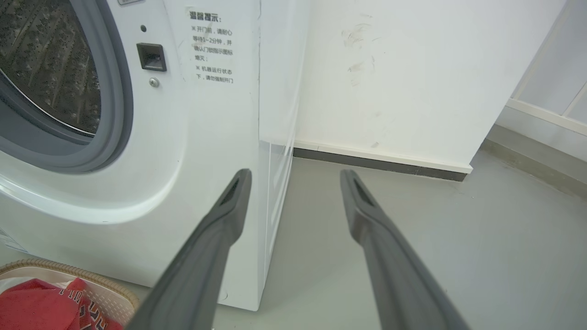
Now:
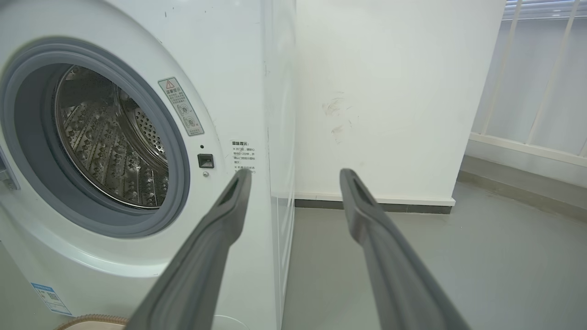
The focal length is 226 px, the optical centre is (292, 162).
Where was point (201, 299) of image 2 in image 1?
on the gripper
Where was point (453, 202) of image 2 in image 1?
[469, 170]
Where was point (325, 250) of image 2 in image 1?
[322, 206]
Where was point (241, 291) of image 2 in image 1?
hidden
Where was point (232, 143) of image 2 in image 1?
[190, 15]
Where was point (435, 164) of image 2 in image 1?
[462, 124]
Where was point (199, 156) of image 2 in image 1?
[140, 46]
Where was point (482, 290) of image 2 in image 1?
[489, 269]
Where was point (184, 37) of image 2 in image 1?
out of view
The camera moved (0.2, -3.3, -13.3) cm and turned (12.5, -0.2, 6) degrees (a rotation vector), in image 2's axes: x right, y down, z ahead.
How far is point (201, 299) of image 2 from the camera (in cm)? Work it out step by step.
Same point in image 1: it moves with the camera, so can't triangulate
Depth by eye: about 6.0 cm
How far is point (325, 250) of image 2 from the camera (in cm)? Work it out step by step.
Same point in image 1: (322, 206)
Lens distortion: small
Without the rotation = (322, 206) rotated by (-12.5, 0.2, -6) degrees = (332, 256)
Shift in x = 332 - 325 = 7 px, too small to triangulate
Depth by eye: about 82.6 cm
